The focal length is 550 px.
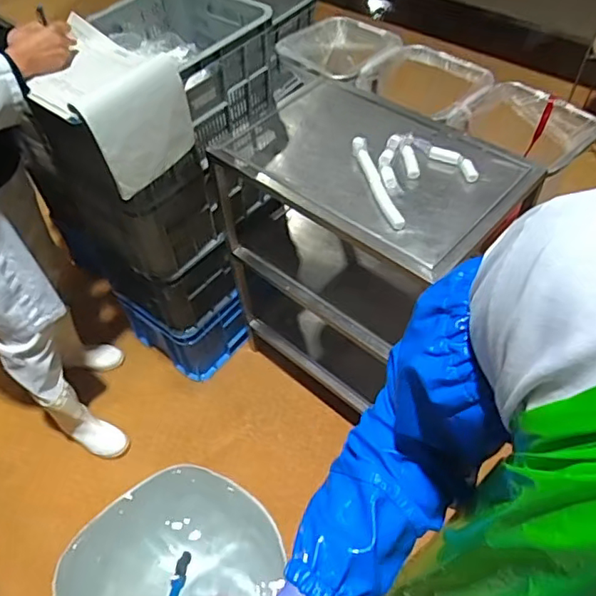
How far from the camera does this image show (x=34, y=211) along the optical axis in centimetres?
145.8

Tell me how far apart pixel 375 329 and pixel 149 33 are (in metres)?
0.947

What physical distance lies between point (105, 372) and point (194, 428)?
0.355 meters

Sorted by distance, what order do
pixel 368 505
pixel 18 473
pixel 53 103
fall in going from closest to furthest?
pixel 368 505, pixel 53 103, pixel 18 473

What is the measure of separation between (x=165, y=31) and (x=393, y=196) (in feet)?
2.560

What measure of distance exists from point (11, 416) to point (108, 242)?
688 millimetres

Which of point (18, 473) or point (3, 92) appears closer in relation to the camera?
point (3, 92)

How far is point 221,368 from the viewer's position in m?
1.820

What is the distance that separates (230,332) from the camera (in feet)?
5.799

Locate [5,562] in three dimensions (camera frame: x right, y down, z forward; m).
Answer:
(-0.754, 0.682, 1.425)

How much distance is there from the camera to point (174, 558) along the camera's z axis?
832mm

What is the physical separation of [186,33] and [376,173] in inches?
27.48

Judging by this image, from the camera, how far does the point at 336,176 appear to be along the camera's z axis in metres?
1.173

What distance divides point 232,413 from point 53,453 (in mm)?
532

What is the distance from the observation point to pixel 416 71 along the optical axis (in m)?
1.621

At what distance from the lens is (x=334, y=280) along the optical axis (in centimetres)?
139.8

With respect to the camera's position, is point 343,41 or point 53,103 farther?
point 343,41

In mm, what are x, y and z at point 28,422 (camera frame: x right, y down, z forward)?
(-828, 382, 1697)

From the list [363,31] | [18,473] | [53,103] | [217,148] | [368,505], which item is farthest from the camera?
[363,31]

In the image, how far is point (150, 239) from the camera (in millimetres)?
1298

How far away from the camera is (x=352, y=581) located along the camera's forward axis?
41.0 cm

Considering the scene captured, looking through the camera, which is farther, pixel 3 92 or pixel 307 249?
pixel 307 249

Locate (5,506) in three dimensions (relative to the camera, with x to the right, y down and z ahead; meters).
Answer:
(-0.807, 0.575, 1.526)
